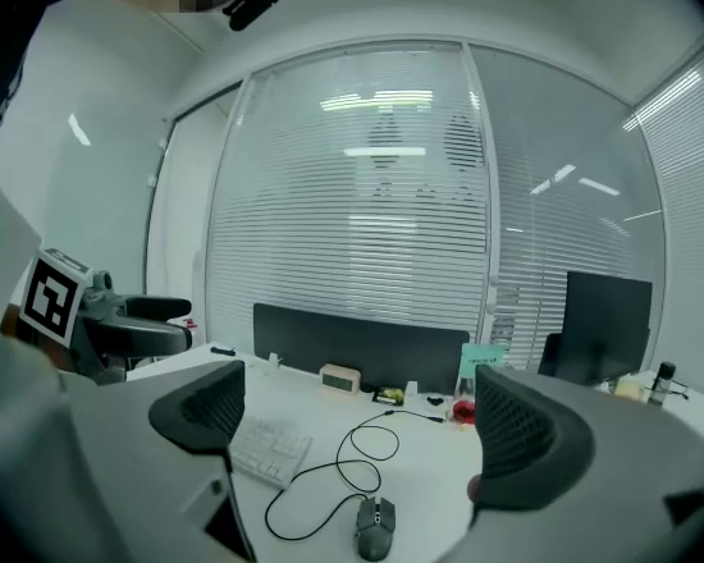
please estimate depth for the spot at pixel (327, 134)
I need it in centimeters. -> approx. 73.6 cm
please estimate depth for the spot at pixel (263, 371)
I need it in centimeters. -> approx. 69.8 cm
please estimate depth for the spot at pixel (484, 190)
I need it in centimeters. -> approx. 58.7 cm
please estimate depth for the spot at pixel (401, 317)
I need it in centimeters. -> approx. 68.0 cm
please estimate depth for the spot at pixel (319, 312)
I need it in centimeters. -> approx. 70.2 cm
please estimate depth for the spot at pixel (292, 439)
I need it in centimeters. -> approx. 38.2 cm
